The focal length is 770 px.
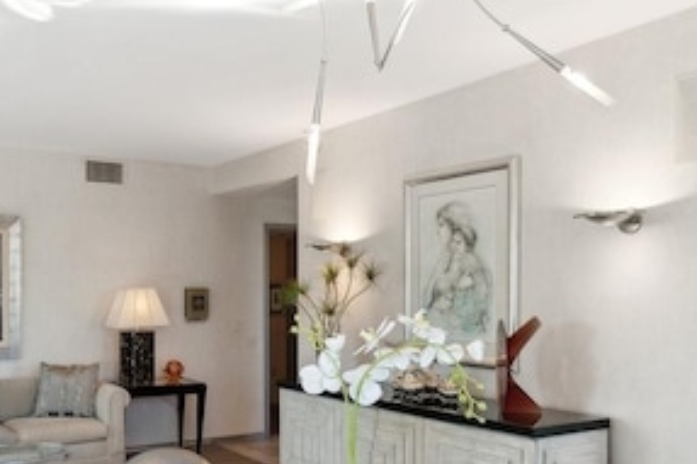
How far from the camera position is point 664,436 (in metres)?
3.69

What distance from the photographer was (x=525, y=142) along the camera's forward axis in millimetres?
4503

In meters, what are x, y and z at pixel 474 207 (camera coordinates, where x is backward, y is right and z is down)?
(-4.77, 0.74, -0.13)

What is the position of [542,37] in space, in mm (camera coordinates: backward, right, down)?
(-4043, 940, -945)

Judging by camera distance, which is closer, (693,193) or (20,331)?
(693,193)

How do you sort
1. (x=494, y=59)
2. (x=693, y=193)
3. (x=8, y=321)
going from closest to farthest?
(x=693, y=193)
(x=494, y=59)
(x=8, y=321)

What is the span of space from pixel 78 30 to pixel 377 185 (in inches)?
96.9

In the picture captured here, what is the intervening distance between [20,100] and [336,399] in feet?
9.46

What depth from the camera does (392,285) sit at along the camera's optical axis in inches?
211

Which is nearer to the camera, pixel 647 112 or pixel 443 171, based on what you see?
pixel 647 112

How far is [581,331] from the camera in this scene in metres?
4.12

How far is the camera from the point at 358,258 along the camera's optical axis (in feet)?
18.4

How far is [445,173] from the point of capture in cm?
495

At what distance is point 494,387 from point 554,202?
3.66ft

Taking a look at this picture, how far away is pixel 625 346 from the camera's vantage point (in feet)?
12.8

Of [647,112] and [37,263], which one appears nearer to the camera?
[647,112]

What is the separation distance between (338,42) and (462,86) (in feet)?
3.73

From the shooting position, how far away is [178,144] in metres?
6.45

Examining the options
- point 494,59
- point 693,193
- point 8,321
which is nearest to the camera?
point 693,193

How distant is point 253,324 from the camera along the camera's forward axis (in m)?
7.86

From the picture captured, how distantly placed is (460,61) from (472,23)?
2.01 ft

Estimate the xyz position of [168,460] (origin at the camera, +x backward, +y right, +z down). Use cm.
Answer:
(-252, -62, 79)

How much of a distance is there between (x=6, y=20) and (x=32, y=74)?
0.90 m
